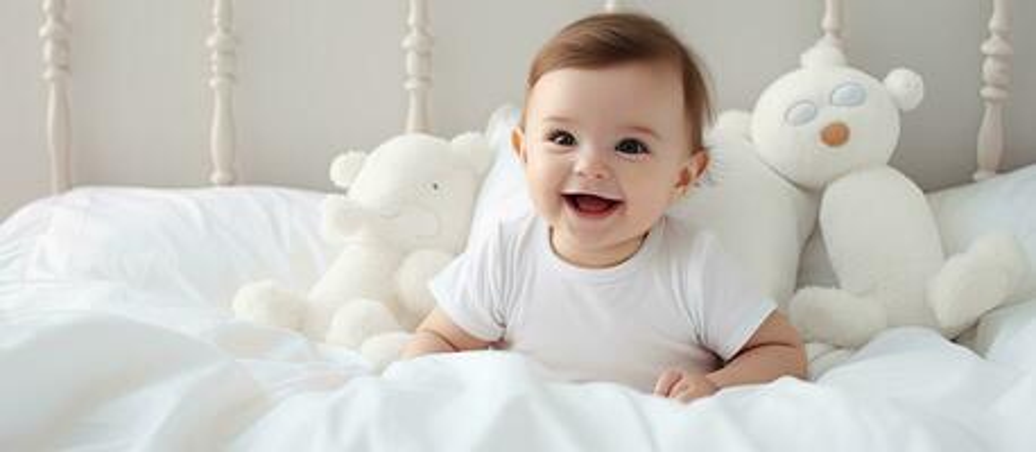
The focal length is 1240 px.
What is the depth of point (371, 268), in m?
1.261
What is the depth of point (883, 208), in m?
1.202
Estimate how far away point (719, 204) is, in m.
1.205
